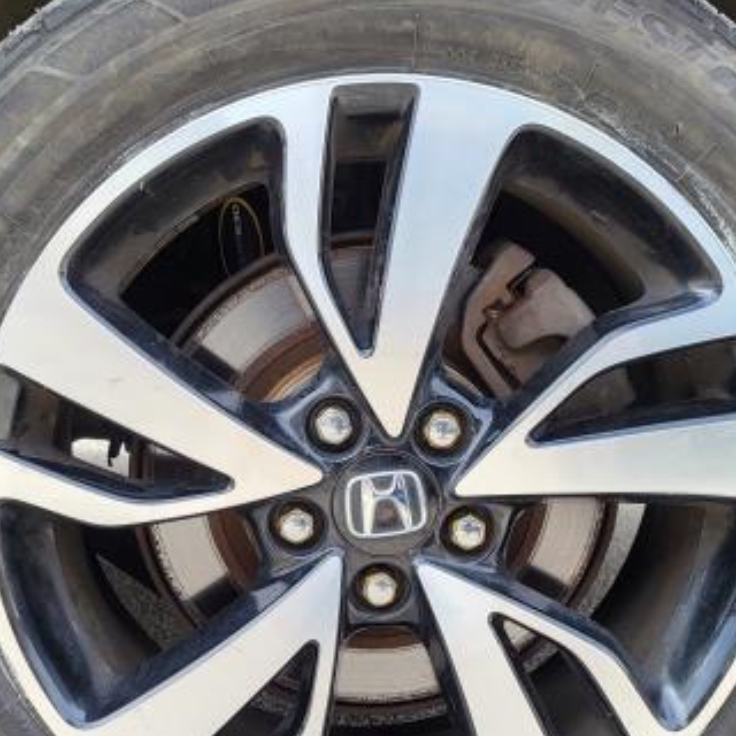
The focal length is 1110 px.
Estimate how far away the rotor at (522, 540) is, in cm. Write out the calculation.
Opposite edges: (147, 528), (639, 528)
Physical size: about 32.5 cm
Apparent size = 639 - 147 = 492 px
Depth = focal length * physical size / apparent size = 1110 * 32.5 / 492 = 73.3 cm
